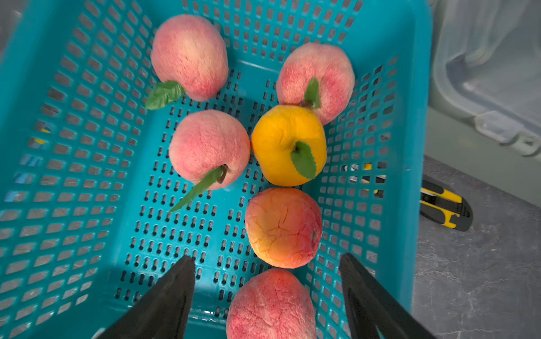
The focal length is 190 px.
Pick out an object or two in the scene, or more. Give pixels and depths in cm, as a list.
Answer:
- orange-red peach (283, 227): 15.4 cm
- utility knife (445, 205): 23.3 cm
- pink peach (270, 305): 15.1 cm
- teal basket (72, 146): 13.6 cm

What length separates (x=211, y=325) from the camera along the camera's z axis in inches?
7.67

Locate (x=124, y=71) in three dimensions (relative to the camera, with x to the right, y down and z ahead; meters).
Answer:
(-0.132, -0.082, 0.165)

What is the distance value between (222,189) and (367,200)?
5.72 inches

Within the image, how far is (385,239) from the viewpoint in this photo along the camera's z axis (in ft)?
0.439

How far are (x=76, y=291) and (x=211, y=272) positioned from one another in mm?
113

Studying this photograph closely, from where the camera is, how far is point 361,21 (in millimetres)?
174

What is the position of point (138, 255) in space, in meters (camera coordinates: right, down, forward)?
(-0.137, 0.083, 0.195)

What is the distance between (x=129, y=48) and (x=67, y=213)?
137mm

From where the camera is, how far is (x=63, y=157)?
13.2 cm

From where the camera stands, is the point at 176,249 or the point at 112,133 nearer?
the point at 112,133

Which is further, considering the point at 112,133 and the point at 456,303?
the point at 456,303

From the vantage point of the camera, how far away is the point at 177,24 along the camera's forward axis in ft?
0.514

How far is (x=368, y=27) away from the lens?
0.176m

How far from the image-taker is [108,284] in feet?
0.613

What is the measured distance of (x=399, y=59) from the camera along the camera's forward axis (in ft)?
0.520

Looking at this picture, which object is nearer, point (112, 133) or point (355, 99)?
point (112, 133)

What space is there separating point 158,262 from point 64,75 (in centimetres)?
16.7
